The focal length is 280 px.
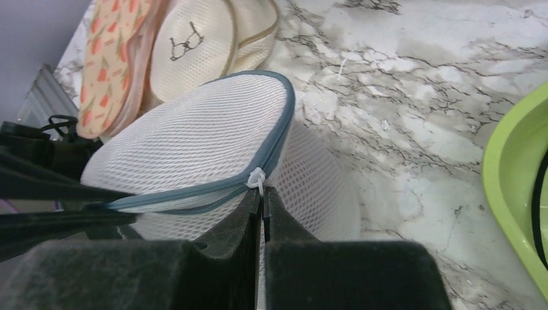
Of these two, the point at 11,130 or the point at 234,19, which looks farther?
the point at 11,130

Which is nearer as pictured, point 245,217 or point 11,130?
point 245,217

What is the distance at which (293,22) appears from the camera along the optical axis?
33.7 cm

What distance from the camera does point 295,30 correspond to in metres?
0.33

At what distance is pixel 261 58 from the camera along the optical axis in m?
0.33

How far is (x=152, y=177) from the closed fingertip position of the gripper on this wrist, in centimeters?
6.1

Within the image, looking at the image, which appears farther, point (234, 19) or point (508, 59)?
point (234, 19)

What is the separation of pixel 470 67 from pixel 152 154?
0.27 metres

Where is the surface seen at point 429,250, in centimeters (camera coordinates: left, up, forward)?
(-13.6, -8.3, 24.6)

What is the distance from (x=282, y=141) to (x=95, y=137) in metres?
0.41

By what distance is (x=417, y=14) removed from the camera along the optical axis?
0.28m

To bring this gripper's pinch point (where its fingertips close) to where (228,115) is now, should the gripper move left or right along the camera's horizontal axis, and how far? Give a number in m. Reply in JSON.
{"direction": "left", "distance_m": 0.023}

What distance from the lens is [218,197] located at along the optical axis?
13.9 cm

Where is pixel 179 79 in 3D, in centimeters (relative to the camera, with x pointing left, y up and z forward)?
(12.7, 10.2, 37.0)

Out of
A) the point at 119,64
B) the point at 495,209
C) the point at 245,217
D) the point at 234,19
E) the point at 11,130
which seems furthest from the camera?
the point at 119,64

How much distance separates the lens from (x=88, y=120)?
0.46 meters

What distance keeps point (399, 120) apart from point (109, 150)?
24.7cm

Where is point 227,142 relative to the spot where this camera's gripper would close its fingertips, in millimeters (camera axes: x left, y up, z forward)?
(21, 27, 10)

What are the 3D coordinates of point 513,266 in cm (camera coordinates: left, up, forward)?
(-18.8, -8.7, 21.9)

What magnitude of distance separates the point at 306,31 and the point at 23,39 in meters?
0.59

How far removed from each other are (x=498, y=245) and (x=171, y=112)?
0.906 feet

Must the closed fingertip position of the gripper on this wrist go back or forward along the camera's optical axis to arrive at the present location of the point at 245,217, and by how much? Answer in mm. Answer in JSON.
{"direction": "back", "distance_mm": 50}

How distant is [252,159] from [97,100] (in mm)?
432

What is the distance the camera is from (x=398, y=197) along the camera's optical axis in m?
0.26

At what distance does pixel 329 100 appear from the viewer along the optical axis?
0.999 feet

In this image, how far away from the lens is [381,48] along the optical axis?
11.28 inches

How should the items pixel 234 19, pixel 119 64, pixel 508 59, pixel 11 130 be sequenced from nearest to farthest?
pixel 508 59 < pixel 234 19 < pixel 11 130 < pixel 119 64
